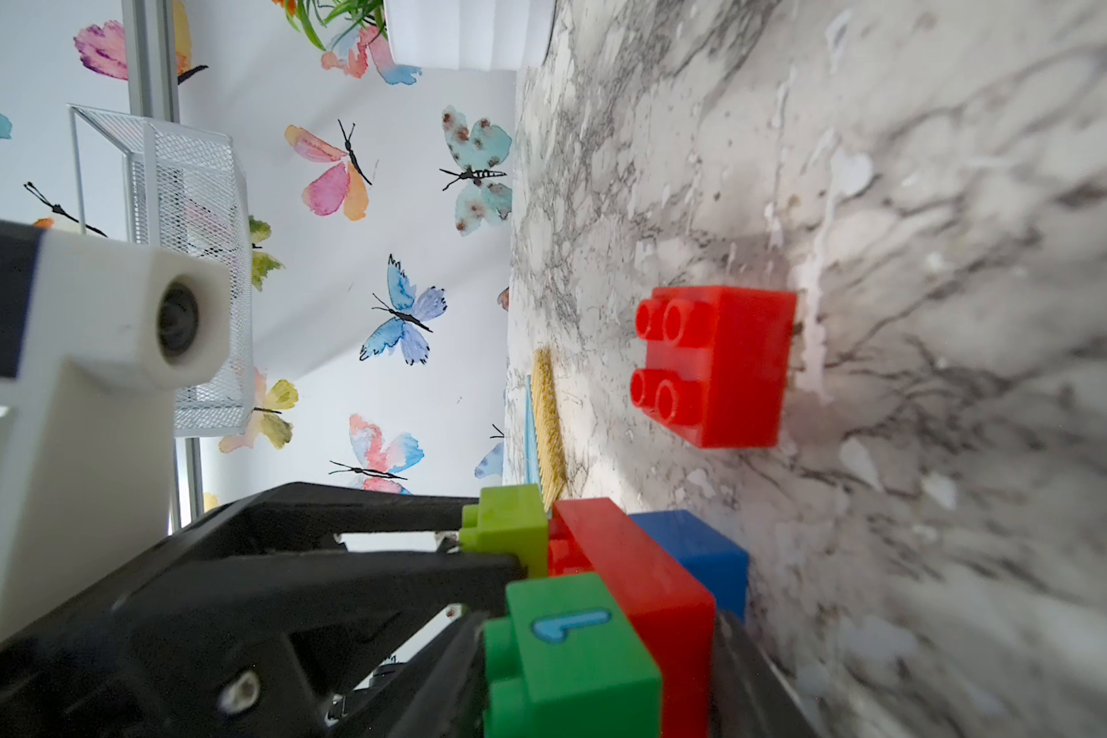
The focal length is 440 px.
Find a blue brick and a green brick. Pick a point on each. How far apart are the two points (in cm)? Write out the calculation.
Blue brick: pixel (711, 557), depth ≈ 10.4 cm
Green brick: pixel (571, 723), depth ≈ 6.1 cm
Difference across the image ≈ 3.2 cm
Depth difference = 10.4 - 6.1 = 4.3 cm
Total distance = sqrt(difference across the image^2 + depth difference^2) = sqrt(3.2^2 + 4.3^2) = 5.4 cm
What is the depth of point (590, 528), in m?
0.115
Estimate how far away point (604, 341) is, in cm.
20.7
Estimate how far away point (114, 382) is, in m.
0.090
